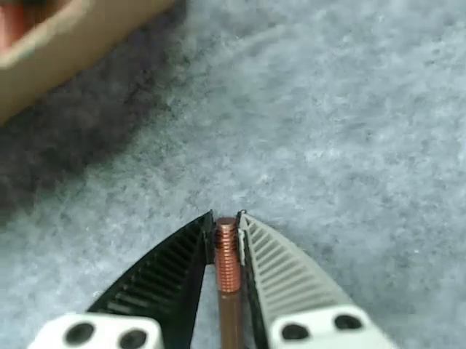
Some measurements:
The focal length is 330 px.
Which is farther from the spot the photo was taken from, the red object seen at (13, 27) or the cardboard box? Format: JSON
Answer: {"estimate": "red object"}
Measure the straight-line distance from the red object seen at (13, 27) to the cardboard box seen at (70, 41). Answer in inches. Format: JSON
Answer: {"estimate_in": 1.5}
